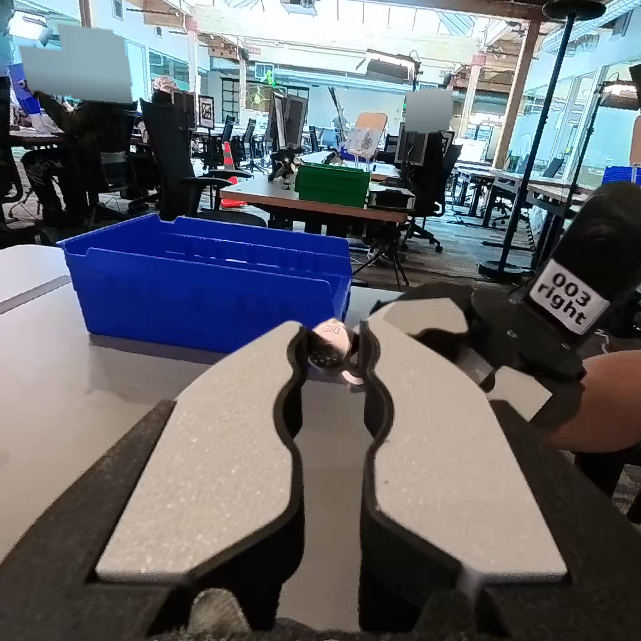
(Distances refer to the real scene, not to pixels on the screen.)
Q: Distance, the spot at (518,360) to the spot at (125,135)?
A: about 4.09 meters
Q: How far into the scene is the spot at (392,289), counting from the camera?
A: about 3.20 meters
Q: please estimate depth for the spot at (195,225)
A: about 0.66 meters
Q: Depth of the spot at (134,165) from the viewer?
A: about 4.30 meters
